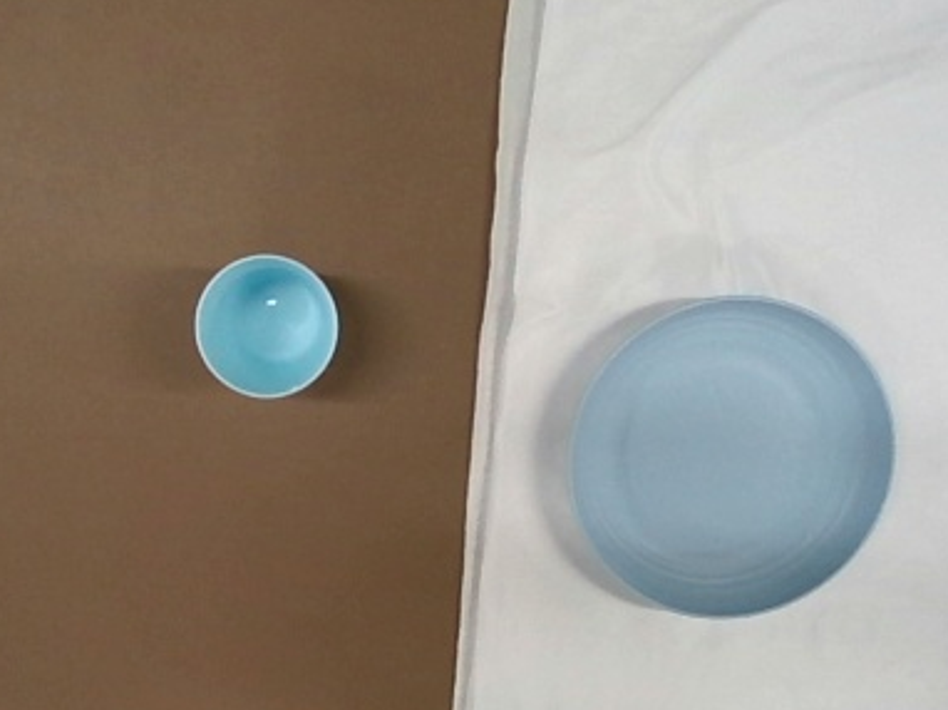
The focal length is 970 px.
[request] Any idea how wide the plate at x=735, y=430 is? Give it in cm. No need to be exact. Tell me briefly.
[reply] I'd say 20cm.
